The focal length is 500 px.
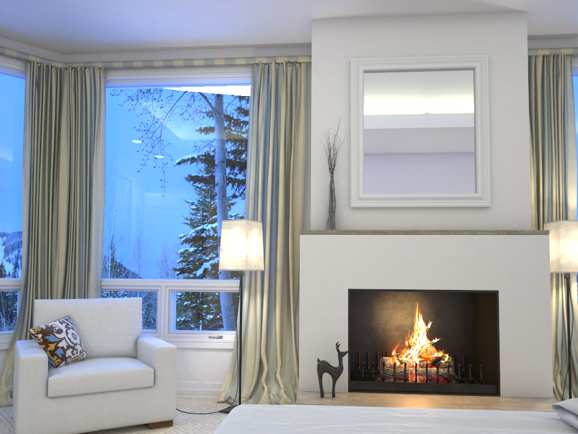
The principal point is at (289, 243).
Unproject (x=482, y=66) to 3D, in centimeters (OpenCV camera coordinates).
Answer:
(119, -109, 308)

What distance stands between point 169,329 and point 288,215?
3.87 feet

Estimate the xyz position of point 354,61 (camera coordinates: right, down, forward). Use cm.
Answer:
(41, -115, 315)

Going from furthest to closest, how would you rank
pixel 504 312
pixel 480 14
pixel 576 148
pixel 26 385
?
pixel 576 148 > pixel 480 14 > pixel 504 312 > pixel 26 385

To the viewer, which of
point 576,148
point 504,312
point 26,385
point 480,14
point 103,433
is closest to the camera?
point 26,385

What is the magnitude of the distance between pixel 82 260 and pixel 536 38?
355cm

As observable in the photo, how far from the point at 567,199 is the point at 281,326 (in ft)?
6.83

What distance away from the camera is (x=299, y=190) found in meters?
3.48

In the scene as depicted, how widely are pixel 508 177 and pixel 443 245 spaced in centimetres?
60

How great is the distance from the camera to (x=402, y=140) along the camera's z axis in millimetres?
3107

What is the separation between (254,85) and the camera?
11.7 feet

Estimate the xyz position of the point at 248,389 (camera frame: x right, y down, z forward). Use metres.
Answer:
(-0.27, 0.98, 3.37)

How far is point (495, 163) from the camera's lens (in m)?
3.06

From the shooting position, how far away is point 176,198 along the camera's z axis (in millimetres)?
3700

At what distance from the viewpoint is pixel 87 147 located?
3679 mm

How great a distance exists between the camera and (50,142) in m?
3.65

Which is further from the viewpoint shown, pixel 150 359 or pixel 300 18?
pixel 300 18

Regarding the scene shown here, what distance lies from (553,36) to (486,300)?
6.18ft

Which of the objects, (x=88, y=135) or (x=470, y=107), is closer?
(x=470, y=107)

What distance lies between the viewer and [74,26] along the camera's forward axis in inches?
131

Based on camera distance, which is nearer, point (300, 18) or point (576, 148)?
point (300, 18)

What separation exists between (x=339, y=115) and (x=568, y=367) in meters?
2.10

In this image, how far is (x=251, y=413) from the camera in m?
1.29
